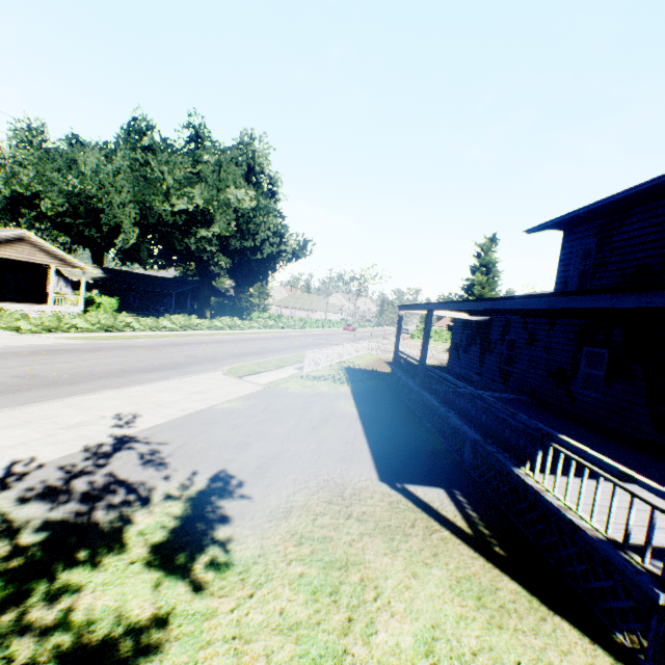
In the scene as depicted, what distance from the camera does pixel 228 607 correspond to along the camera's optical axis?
3895 mm

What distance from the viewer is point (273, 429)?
9609mm

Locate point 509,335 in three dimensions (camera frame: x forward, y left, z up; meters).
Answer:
(16.22, -8.64, -0.13)

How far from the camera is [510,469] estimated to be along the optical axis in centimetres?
645

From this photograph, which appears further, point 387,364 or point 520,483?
point 387,364

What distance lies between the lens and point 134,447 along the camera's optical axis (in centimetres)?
749

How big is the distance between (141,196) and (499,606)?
34.3 m

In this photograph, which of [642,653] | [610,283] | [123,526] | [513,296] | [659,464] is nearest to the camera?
[642,653]

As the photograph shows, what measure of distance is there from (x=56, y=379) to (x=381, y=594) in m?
12.7

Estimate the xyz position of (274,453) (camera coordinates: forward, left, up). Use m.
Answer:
(8.08, 1.40, -2.94)

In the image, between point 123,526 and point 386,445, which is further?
point 386,445

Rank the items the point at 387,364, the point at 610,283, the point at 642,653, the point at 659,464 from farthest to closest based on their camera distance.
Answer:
the point at 387,364, the point at 610,283, the point at 659,464, the point at 642,653

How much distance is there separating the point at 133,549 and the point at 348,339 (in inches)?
1714

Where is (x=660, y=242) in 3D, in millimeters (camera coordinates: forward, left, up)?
(9312, -9182, 2517)

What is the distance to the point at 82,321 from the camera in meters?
22.5

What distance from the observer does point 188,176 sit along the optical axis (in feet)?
97.9

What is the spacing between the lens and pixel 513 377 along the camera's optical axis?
15.4 meters

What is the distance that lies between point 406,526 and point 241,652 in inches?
131

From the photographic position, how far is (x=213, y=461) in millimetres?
7285

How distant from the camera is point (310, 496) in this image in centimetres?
643

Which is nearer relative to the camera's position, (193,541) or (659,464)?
(193,541)

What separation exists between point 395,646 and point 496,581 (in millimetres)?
2050

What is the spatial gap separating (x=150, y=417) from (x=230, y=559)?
19.7 ft
